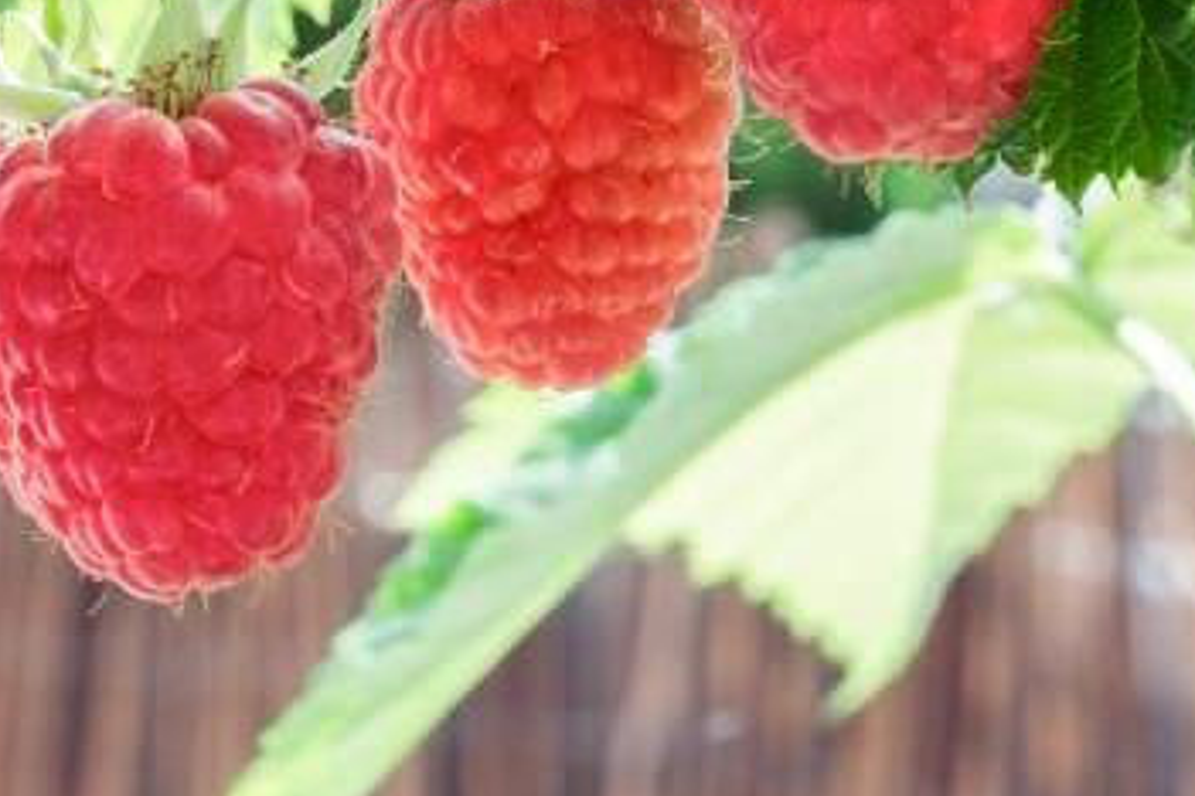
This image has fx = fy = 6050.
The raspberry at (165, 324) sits 30.2 centimeters from the camera.
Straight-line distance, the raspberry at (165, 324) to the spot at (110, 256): 0.4 centimeters.
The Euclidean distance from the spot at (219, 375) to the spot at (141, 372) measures 0.4 centimeters.
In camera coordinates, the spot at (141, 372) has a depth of 30.2 centimeters.
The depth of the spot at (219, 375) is 30.3 centimeters.
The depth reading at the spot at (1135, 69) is 27.1 centimeters.
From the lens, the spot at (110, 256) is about 30.1 centimeters away.
